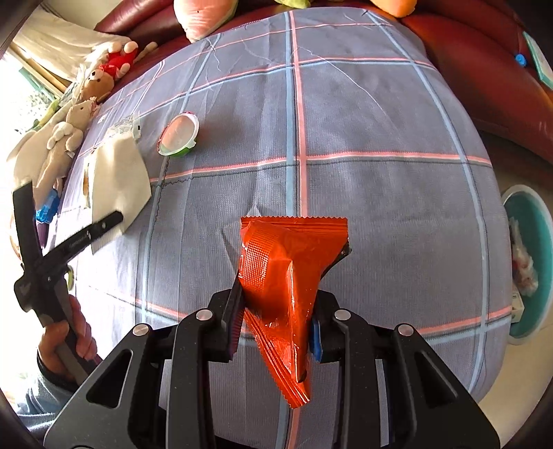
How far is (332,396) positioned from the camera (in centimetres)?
12.3

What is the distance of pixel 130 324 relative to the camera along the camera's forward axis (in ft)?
0.636

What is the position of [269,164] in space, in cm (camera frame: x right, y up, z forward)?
(-0.3, 5.5, 19.4)

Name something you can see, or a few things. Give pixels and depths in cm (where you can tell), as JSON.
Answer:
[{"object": "sheet", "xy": [179, 136], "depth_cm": 22.1}, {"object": "crumpled orange-red foil wrapper", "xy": [283, 273], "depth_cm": 8.5}, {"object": "towel", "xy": [117, 180], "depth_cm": 21.0}, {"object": "teal bin", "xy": [541, 221]}]

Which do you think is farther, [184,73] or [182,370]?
[184,73]

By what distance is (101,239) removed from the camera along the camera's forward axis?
0.198 meters

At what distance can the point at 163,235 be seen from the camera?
21.0cm

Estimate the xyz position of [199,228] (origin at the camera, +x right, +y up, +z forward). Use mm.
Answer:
(-71, -5, 197)

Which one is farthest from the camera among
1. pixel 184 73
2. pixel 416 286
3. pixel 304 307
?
pixel 184 73

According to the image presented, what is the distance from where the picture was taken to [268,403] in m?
0.133

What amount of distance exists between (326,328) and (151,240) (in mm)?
213

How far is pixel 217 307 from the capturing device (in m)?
0.085

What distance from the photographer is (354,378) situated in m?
0.045

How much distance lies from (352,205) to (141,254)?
9.03 inches

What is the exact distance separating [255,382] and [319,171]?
0.626 ft

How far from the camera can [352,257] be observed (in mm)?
151

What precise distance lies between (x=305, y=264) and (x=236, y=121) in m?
0.202

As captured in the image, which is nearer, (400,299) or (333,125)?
(400,299)
